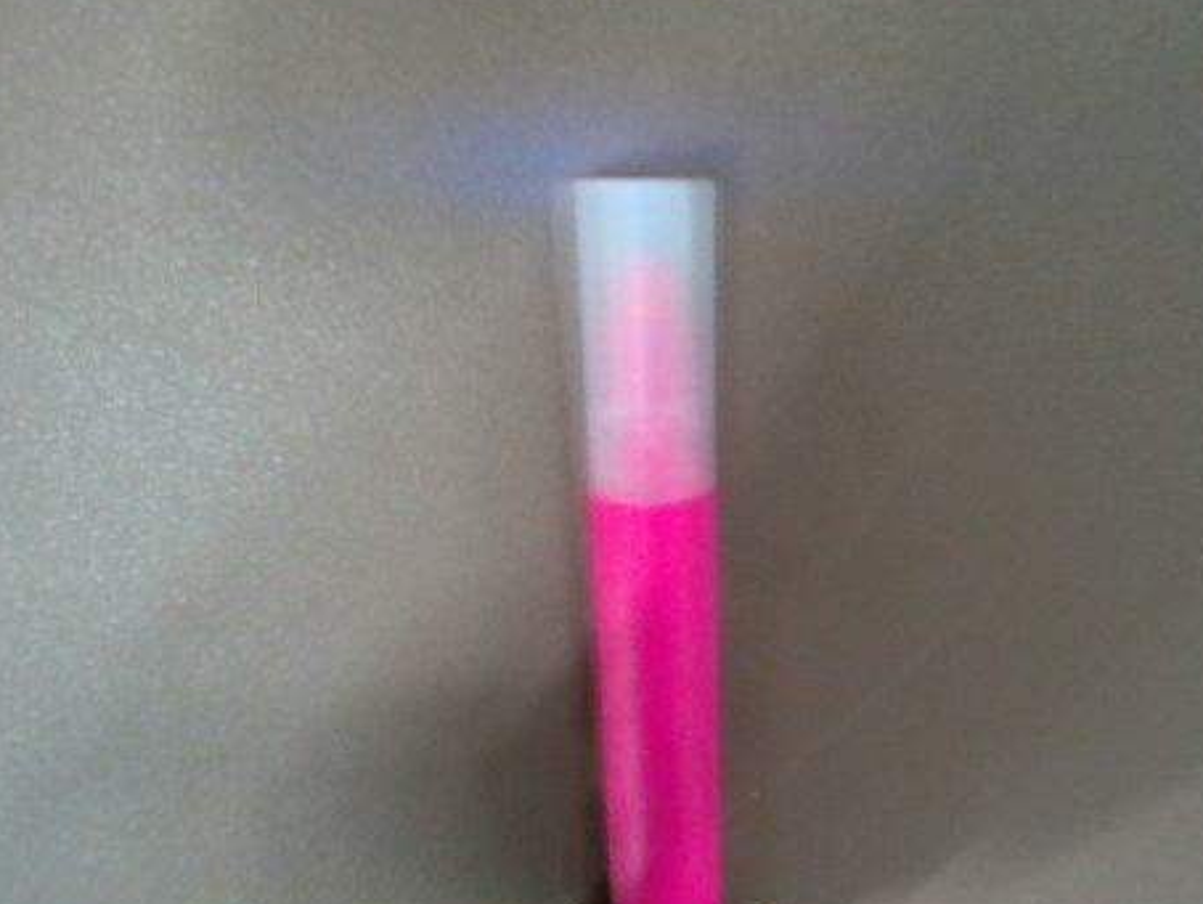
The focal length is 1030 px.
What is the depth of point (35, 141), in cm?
10.8
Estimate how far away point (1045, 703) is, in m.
0.15
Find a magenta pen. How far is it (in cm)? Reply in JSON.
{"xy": [642, 229], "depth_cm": 11.3}
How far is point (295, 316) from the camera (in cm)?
11.8
